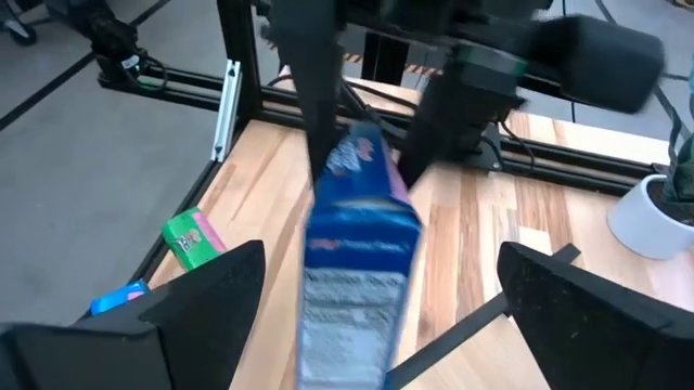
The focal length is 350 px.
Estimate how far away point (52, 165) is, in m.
1.537
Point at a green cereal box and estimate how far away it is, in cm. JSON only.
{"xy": [191, 237], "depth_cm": 31.1}
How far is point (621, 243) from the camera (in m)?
0.505
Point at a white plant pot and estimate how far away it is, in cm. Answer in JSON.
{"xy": [644, 229], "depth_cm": 47.7}
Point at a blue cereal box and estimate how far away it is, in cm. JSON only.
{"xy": [364, 225], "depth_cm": 10.5}
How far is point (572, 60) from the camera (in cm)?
12.6
